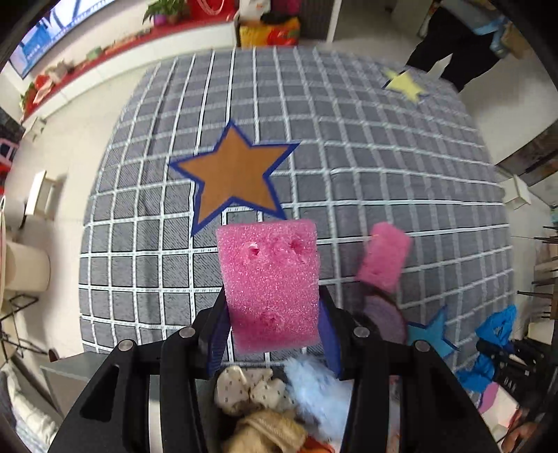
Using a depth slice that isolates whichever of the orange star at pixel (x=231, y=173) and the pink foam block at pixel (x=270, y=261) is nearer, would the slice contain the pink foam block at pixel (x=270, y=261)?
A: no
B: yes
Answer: B
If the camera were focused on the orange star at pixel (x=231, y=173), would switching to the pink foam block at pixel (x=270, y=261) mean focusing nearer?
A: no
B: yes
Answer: B
